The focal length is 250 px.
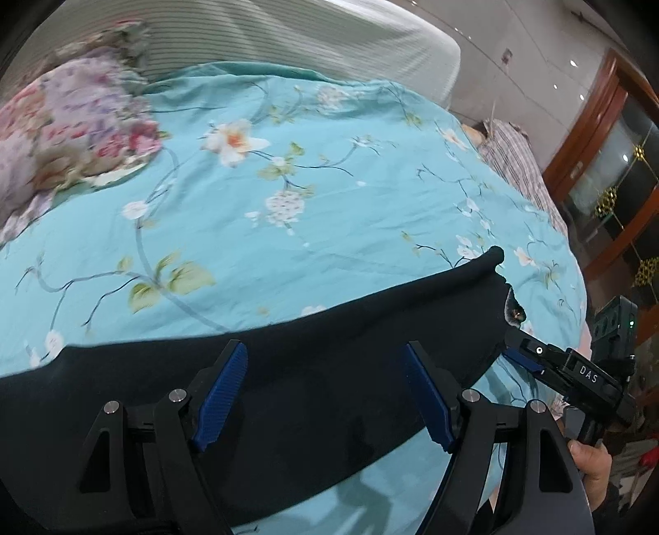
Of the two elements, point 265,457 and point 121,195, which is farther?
point 121,195

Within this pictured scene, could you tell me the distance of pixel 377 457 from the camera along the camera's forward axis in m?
0.155

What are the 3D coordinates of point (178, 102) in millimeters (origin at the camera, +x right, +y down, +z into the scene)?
(-237, -285, 289)

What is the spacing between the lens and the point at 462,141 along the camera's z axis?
1.893 feet

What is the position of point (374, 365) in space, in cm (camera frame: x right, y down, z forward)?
(4.0, 6.9, 19.2)

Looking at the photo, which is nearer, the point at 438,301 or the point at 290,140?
the point at 438,301

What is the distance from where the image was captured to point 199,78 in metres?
0.288

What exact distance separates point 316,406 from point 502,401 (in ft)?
0.625

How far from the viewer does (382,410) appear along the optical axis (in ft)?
0.575

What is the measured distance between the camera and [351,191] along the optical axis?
31.0cm

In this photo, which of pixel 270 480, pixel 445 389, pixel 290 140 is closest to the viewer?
pixel 445 389

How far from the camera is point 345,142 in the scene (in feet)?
1.229

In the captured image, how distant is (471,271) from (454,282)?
2.7 cm

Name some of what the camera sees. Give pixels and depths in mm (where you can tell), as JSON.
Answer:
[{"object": "turquoise floral bedspread", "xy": [288, 197], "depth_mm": 287}, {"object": "floral pillow", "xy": [69, 123]}, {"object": "striped headboard", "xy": [268, 37]}, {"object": "wooden cabinet", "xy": [609, 173]}]

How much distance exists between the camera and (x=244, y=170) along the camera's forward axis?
11.67 inches

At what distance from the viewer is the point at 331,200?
0.971 feet

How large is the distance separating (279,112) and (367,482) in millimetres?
510

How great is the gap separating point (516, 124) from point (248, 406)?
6.365 feet
